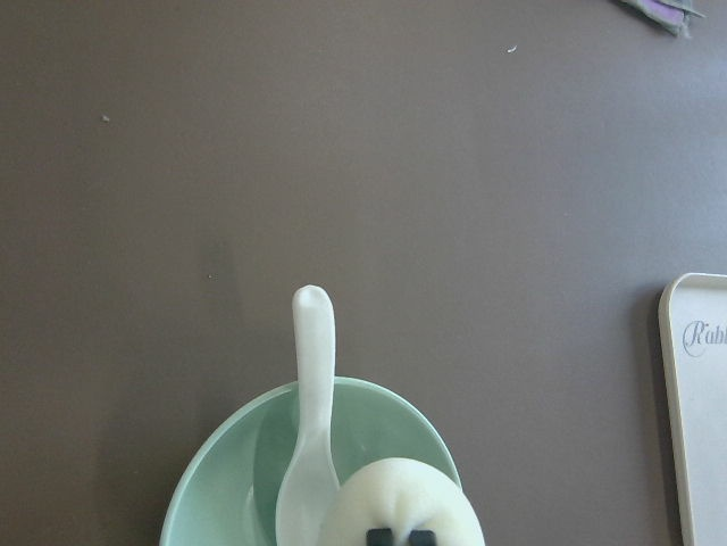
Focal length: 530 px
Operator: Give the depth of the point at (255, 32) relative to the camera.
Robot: 30.4 centimetres
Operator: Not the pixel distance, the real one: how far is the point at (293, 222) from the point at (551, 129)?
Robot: 20.7 centimetres
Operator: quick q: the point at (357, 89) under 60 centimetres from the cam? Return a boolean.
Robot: True
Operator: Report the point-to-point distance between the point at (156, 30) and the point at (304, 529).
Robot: 26.4 centimetres
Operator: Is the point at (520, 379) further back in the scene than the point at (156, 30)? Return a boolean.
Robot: True
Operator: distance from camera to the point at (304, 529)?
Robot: 23.7 centimetres
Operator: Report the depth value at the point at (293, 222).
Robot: 29.3 centimetres
